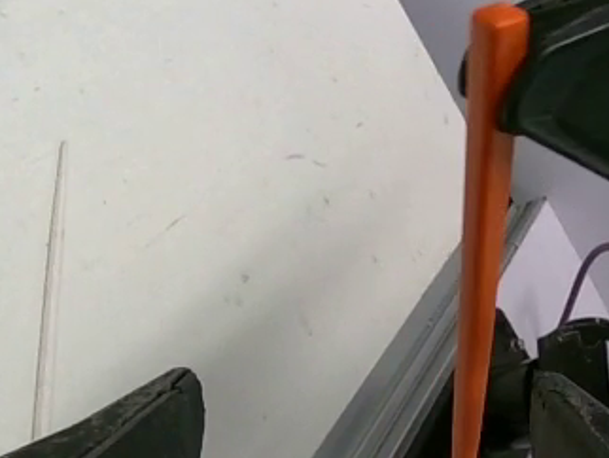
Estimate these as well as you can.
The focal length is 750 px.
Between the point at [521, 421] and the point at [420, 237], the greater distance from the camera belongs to the point at [420, 237].
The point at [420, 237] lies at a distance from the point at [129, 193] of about 257 mm.
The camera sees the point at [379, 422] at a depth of 478 mm.
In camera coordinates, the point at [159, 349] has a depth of 385 mm.
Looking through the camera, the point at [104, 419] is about 114 mm away.
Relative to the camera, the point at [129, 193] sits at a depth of 402 mm.
